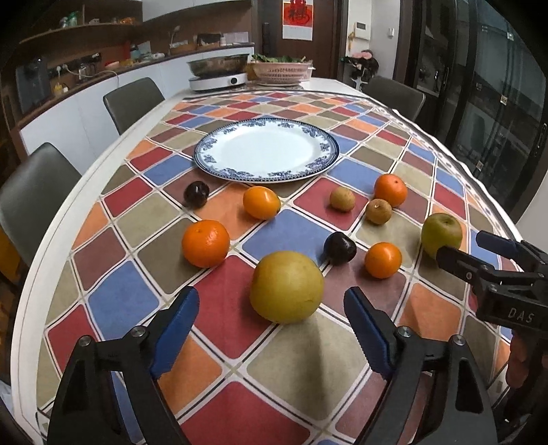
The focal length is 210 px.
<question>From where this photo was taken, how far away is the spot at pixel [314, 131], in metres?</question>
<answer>0.330 metres</answer>
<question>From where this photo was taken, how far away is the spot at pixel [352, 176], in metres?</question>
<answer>0.261 metres</answer>
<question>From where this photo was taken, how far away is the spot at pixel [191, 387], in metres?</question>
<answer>0.108 metres</answer>
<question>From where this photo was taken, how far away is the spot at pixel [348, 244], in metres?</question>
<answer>0.162 metres</answer>
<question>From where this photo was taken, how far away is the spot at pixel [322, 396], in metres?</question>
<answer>0.105 metres</answer>
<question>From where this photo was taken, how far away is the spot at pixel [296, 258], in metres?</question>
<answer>0.127 metres</answer>
